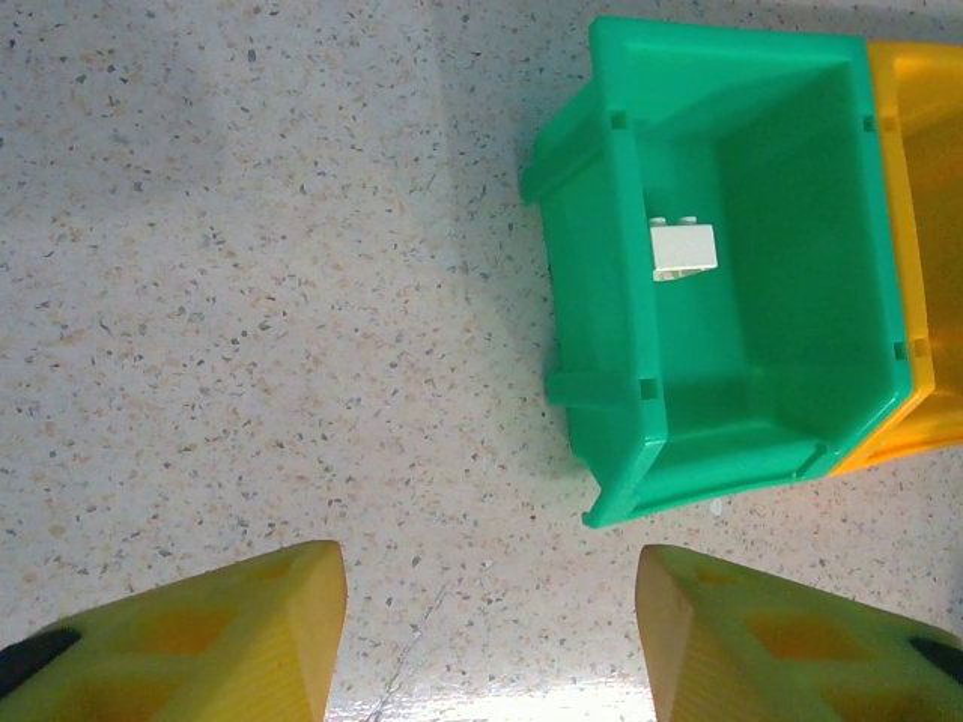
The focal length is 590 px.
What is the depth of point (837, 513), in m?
0.309
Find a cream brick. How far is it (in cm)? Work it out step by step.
Location: (683, 248)
Opposite edges: (681, 218), (686, 275)
Apparent size = sqrt((686 - 681)^2 + (275 - 218)^2) = 57 px
True size: about 2.6 cm
Distance from the camera = focal length * true size / apparent size = 590 * 2.6 / 57 = 26.9 cm
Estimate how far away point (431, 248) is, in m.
0.252
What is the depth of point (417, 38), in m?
0.256
